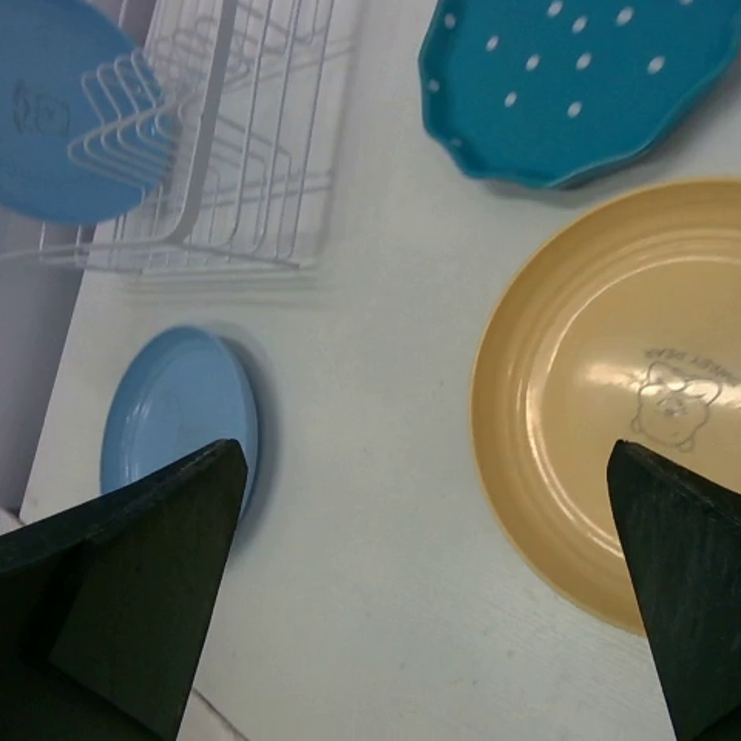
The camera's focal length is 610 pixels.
In the camera image, which side of the hand is the flat blue plate located at (182, 419) on: right or left?

Left.

Relative to the orange-yellow plate located at (706, 388), is the gripper on the right or the left in this photo?

Left.

Direction check: does moving the orange-yellow plate located at (706, 388) to the teal dotted plate located at (582, 79) mean going left or right in the image?

Left.

Would a robot that picked up the orange-yellow plate located at (706, 388) and carried it to the flat blue plate located at (182, 419) need to move it farther from the camera or closer to the camera?

Farther.

To put the teal dotted plate located at (582, 79) at the flat blue plate located at (182, 419), which way in the frame must it move? Answer with up or down.

Down.

If the teal dotted plate located at (582, 79) is the reference, is the flat blue plate located at (182, 419) closer to the camera or farther away?

Farther.

Moving the teal dotted plate located at (582, 79) toward the orange-yellow plate located at (706, 388): up or down, as seen in the picture?

Down.

